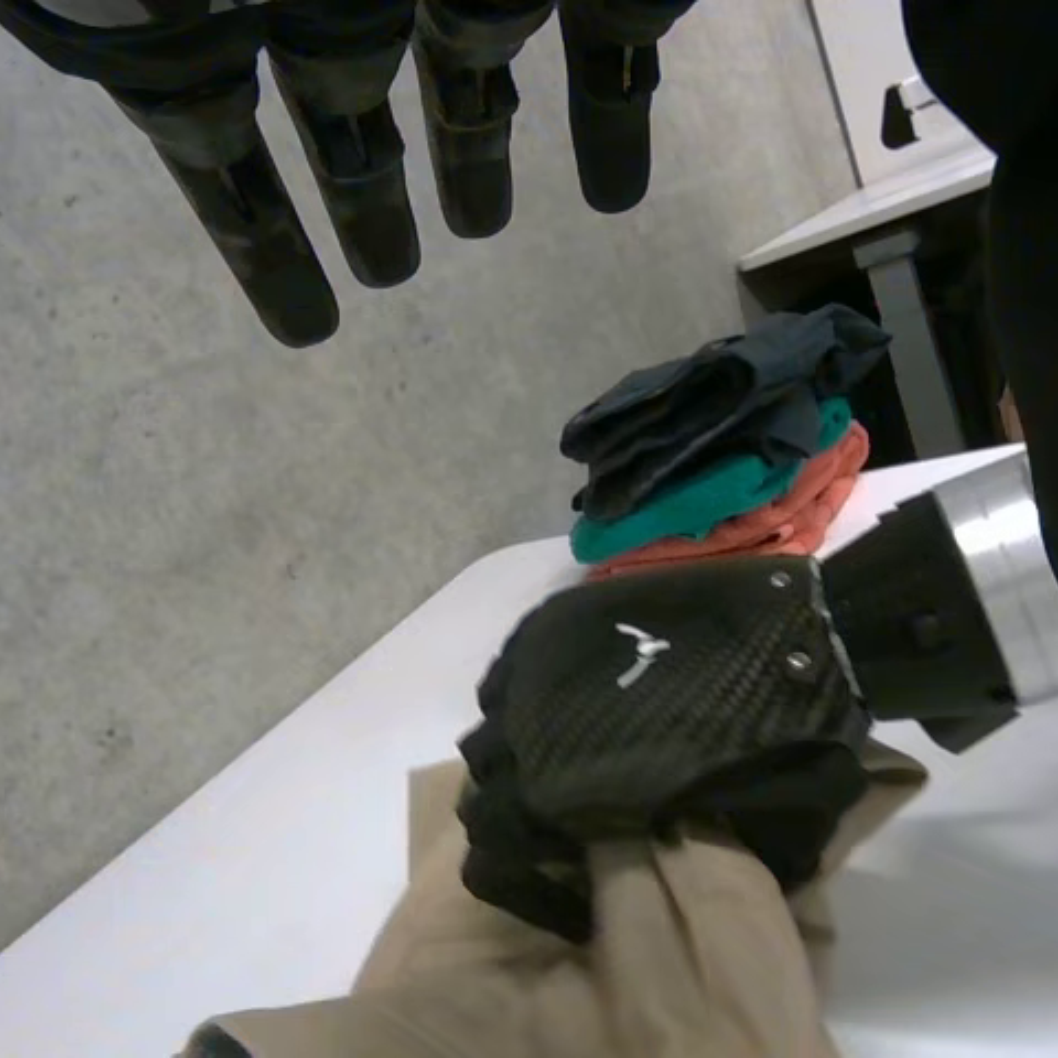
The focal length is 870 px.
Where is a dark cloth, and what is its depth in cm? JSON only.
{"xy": [750, 395], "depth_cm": 58.4}
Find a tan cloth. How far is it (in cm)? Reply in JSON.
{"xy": [750, 970], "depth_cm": 22.3}
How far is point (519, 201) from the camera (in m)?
1.156
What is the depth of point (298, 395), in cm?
82.0
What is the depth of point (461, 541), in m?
0.978
